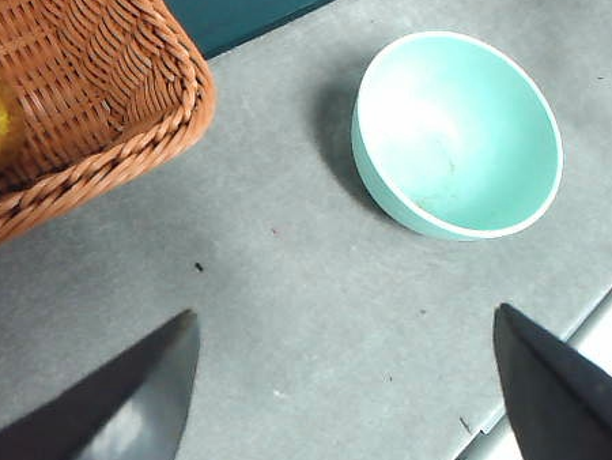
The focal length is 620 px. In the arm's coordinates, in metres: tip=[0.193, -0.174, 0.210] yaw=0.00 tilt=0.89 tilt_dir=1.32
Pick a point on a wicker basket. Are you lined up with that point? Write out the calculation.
Wicker basket: at (108, 74)
Where the gripper would land if it went straight down: (234, 429)
Offset right in the image ≈ -0.079 m
Offset up in the image ≈ 0.157 m
Image right, in the arm's axes = (cos(yaw), sin(yaw)) = (cos(0.00), sin(0.00)) = (1.000, 0.000)
Image up, in the arm's axes = (-sin(yaw), cos(yaw)) = (0.000, 1.000)
Move = offset right · image right + offset up · image up = -0.079 · (1.000, 0.000) + 0.157 · (0.000, 1.000) = (-0.079, 0.157) m
Goal = tip + move = (0.193, -0.174) + (-0.079, 0.157) = (0.114, -0.017) m
Length of the move = √((-0.079)² + 0.157²) = 0.176 m
Lined up (within 0.02 m)? 0.176 ≥ 0.02, so no
